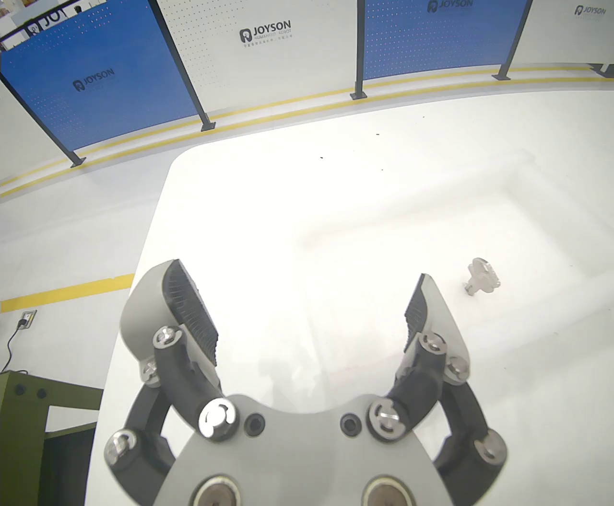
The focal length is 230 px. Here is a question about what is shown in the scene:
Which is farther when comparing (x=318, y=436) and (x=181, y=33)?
(x=181, y=33)

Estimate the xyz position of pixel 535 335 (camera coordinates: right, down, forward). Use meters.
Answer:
(0.180, 0.056, 0.164)

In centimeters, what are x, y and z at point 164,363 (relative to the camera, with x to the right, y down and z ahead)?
(-4.6, 3.4, 7.5)

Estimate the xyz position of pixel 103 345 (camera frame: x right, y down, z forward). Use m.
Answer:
(-0.989, 0.413, 1.084)

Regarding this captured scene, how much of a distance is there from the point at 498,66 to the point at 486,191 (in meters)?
3.10

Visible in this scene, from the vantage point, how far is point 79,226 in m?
1.72

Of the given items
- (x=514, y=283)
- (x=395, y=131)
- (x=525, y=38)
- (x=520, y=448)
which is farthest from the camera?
(x=525, y=38)

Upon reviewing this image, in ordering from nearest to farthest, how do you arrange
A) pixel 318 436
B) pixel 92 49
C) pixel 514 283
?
pixel 318 436 < pixel 514 283 < pixel 92 49

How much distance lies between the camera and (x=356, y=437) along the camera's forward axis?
0.05 metres

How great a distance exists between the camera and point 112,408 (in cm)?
17.1

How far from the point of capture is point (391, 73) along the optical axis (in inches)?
81.20

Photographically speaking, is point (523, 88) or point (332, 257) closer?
point (332, 257)

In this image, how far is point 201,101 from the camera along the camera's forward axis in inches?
81.46

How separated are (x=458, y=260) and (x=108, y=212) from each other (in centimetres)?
234.5

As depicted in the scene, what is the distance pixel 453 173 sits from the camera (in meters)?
0.28

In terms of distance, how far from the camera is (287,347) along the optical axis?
184 mm

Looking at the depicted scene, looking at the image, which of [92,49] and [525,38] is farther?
[525,38]

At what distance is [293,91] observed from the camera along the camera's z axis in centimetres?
207.3

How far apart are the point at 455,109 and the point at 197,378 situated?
0.50m

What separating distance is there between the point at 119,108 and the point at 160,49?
29.43 inches

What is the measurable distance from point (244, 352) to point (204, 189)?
0.791 ft

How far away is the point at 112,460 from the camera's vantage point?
0.06 m

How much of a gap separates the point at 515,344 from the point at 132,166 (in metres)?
2.85
